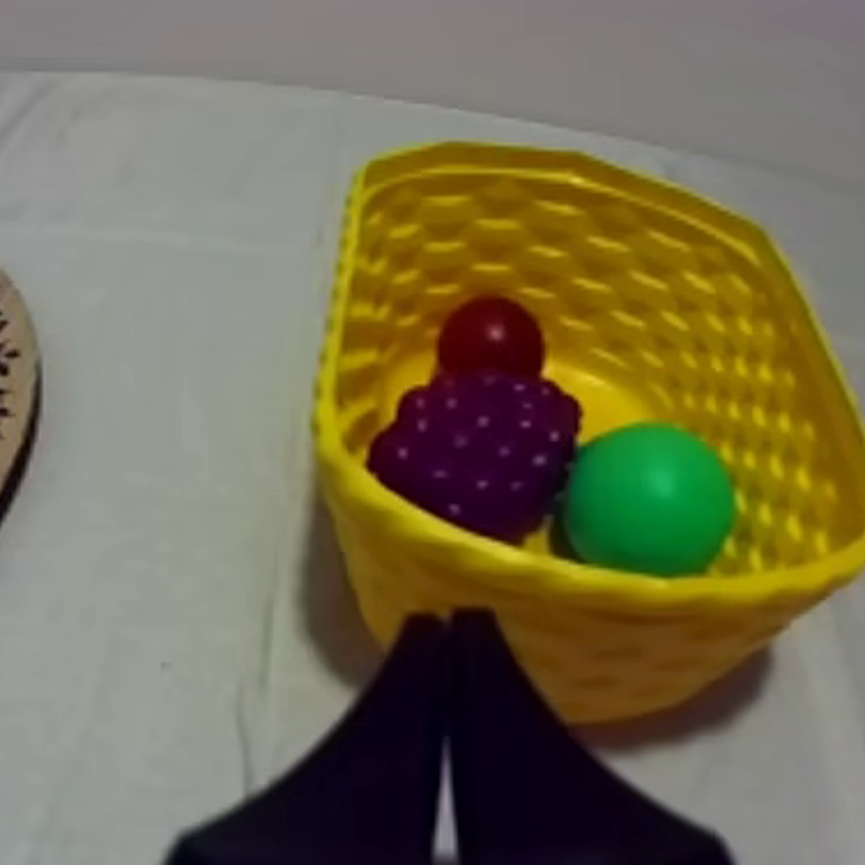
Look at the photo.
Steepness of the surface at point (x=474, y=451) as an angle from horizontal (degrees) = 11
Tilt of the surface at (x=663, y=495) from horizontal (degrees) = 27
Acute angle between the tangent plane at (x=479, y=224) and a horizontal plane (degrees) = 85
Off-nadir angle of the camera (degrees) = 45
